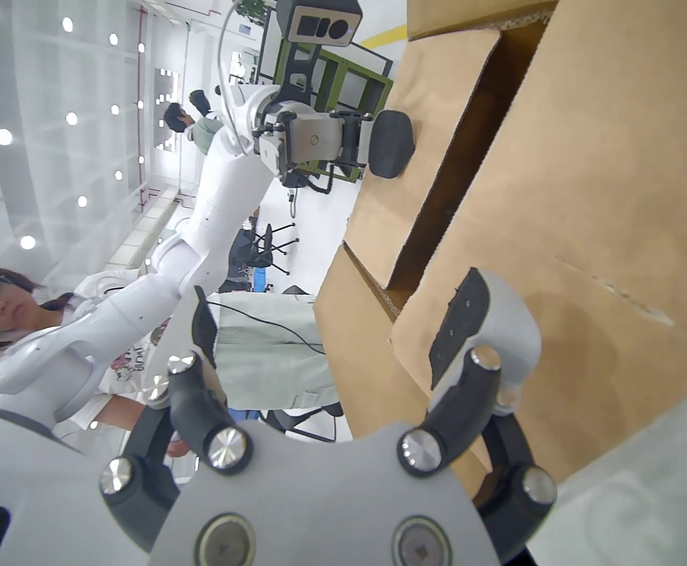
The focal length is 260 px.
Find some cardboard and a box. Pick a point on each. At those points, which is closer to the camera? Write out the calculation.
Cardboard: pixel (573, 207), depth ≈ 10.8 cm
Box: pixel (457, 85), depth ≈ 18.5 cm
Comparison: 10.8 < 18.5
Answer: cardboard
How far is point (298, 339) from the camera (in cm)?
76.8
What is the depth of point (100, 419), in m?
0.580
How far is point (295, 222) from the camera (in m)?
3.401
